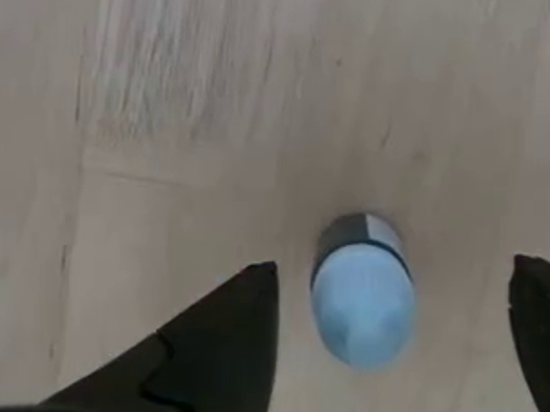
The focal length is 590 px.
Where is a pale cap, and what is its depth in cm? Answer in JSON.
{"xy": [360, 289], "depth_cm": 9.1}
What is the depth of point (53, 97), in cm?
12.6
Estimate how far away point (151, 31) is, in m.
0.123
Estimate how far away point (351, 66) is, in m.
0.122
